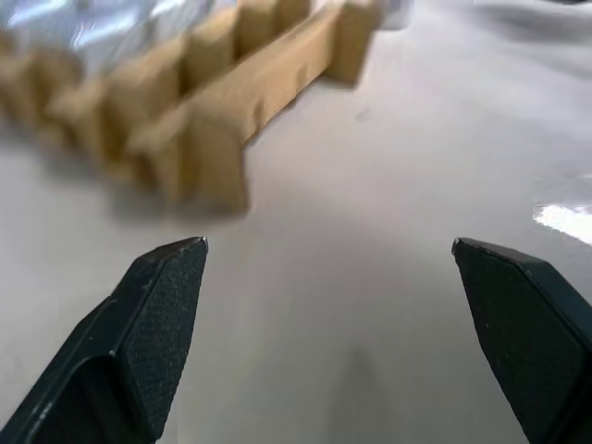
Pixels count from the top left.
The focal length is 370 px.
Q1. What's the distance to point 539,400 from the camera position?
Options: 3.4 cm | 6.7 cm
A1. 6.7 cm

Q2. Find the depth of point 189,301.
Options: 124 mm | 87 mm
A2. 87 mm

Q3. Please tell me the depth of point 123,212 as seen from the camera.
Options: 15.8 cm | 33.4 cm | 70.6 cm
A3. 15.8 cm

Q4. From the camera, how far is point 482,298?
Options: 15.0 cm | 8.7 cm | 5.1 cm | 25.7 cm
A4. 8.7 cm

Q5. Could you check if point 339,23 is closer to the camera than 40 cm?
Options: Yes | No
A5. Yes

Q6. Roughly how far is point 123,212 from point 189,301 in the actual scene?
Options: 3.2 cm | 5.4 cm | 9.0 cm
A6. 9.0 cm

